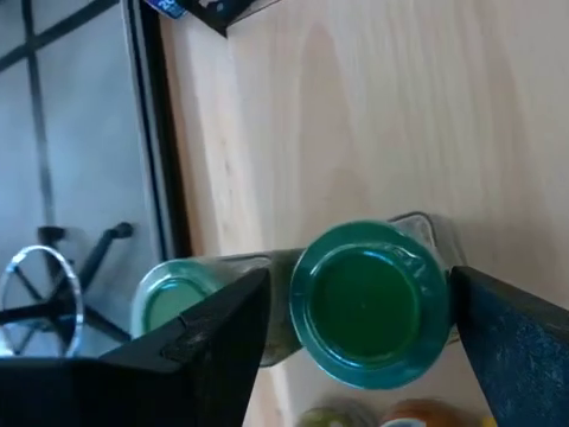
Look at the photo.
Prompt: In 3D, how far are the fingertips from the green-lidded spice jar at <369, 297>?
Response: Around 0.009 m.

